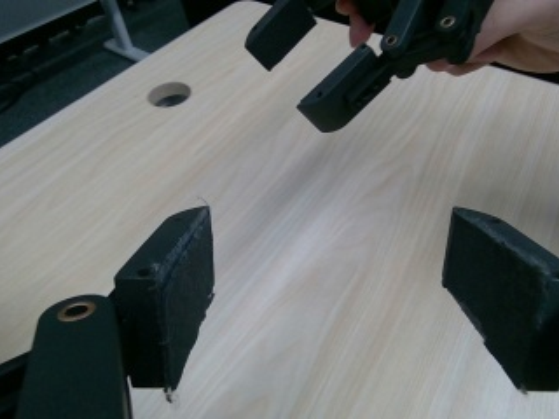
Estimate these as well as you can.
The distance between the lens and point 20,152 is 39.5cm.
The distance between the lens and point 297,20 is 22.3cm.
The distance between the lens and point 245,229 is 32.1cm.
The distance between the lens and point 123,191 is 35.6cm.
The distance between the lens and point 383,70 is 17.1cm.
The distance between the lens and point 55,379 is 5.2cm.
